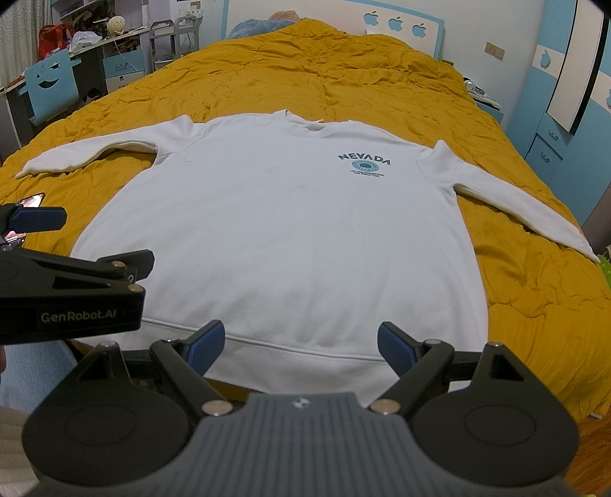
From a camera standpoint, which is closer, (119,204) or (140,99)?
(119,204)

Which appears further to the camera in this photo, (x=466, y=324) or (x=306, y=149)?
(x=306, y=149)

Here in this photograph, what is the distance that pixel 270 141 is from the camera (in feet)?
1.794

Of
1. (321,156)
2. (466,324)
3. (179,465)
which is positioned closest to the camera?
(179,465)

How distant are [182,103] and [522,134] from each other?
2.461 metres

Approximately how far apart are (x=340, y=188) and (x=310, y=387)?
303mm

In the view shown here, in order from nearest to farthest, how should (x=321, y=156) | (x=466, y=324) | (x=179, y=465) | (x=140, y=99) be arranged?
(x=179, y=465) < (x=466, y=324) < (x=321, y=156) < (x=140, y=99)

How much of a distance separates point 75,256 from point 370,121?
2.344 ft

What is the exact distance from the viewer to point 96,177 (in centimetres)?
43.5

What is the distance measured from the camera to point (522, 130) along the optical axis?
1.647 m

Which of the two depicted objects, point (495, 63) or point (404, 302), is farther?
point (495, 63)

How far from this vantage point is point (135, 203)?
1.178 feet

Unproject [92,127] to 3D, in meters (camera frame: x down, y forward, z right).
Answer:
(-0.370, 0.586, -0.596)

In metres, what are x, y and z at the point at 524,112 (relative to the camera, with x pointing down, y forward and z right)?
(-1.198, 1.577, 1.864)

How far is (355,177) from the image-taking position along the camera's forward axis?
0.468m

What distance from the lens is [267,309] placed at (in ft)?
0.888

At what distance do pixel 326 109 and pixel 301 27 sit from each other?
1.155 meters

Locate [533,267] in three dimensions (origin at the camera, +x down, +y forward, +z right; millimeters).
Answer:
(17, 366, 399)

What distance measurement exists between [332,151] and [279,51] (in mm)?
1166

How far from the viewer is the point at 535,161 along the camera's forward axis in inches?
60.53

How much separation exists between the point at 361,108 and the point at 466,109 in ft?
2.132

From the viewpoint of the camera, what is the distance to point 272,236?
337mm
